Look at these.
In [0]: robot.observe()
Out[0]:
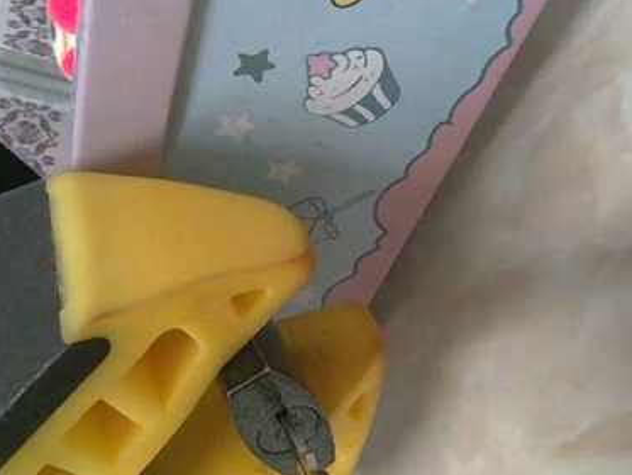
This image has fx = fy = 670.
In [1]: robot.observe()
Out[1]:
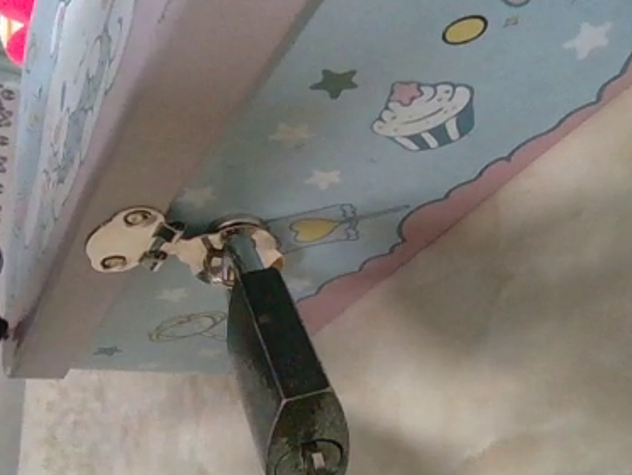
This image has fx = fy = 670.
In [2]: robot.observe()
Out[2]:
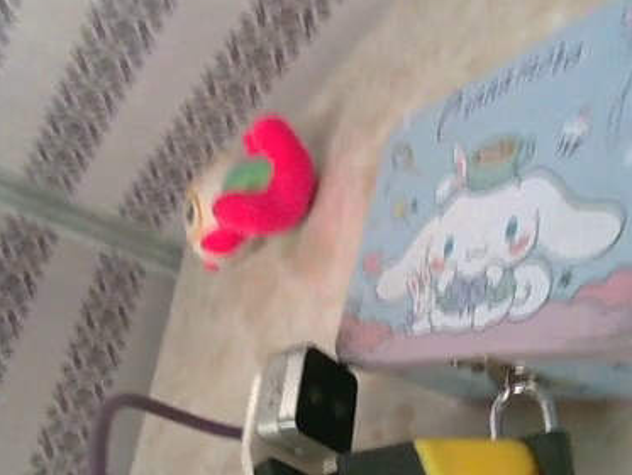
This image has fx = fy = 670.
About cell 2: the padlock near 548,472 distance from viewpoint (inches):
9
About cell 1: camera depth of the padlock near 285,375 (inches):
4
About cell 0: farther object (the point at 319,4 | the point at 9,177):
point at 9,177
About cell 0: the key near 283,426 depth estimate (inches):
4
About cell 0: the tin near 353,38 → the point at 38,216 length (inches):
2
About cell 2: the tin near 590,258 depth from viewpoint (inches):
8
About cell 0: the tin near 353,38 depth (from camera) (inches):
5
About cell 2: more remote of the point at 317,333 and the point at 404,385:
point at 317,333
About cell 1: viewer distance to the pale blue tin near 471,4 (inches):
3
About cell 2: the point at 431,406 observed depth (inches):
14
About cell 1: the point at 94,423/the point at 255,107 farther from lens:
point at 94,423
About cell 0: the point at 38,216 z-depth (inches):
4
